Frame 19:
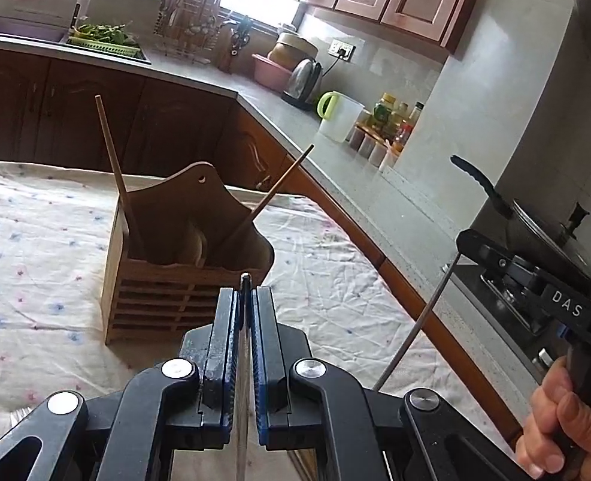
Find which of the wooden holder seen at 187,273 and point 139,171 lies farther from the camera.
Point 139,171.
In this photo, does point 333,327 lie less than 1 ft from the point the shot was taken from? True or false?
False.
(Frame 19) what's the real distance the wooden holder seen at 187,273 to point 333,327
0.9 ft.
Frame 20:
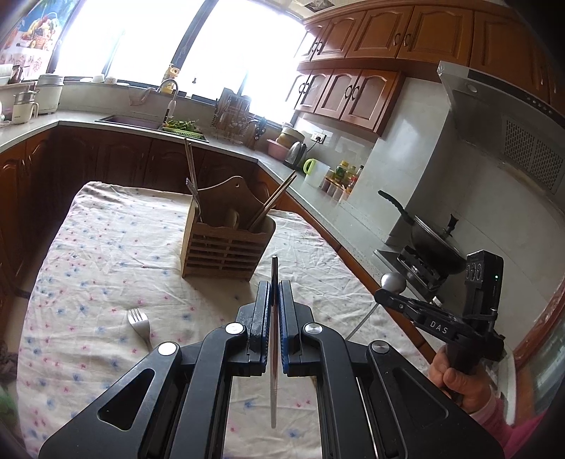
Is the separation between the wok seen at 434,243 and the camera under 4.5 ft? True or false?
True.
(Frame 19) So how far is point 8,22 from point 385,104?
5.6 ft.
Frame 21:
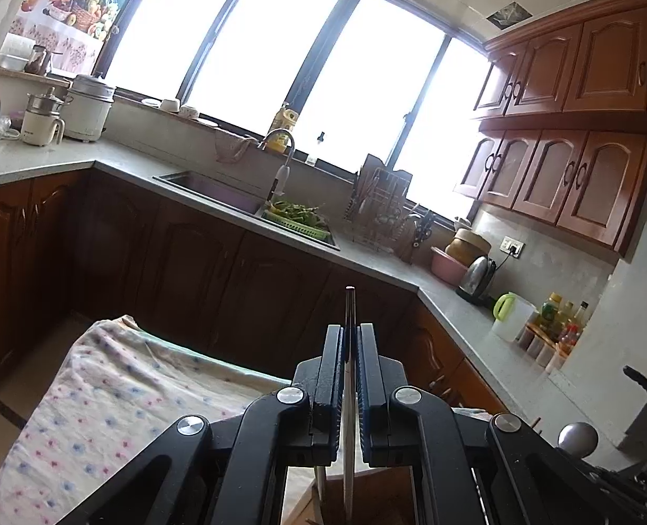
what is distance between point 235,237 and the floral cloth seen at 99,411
3.1 ft.
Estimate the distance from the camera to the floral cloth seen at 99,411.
0.9 ft.
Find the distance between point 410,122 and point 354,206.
2.4 ft.
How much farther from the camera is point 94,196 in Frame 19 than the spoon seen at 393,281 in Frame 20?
0.9 ft.
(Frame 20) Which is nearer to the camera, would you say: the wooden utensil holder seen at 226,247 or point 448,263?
The wooden utensil holder seen at 226,247.
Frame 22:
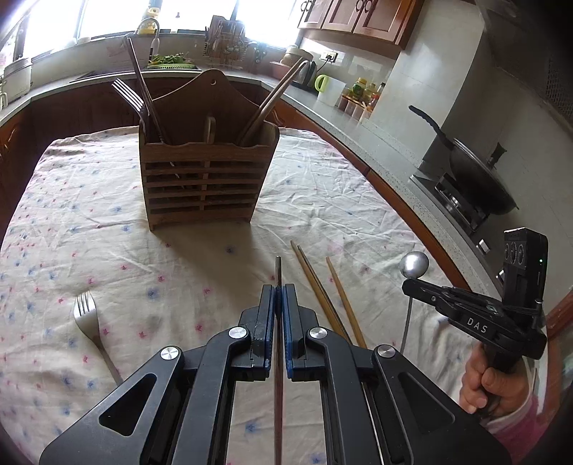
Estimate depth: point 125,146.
1.2 ft.
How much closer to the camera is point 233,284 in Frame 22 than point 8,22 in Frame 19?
2.6 ft.
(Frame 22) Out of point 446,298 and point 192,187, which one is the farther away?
Point 192,187.
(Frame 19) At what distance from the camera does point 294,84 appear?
5.1 ft.
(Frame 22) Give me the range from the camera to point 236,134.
0.9 ft.
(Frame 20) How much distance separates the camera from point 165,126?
4.1 ft.
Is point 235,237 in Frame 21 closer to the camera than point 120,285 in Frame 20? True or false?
False.
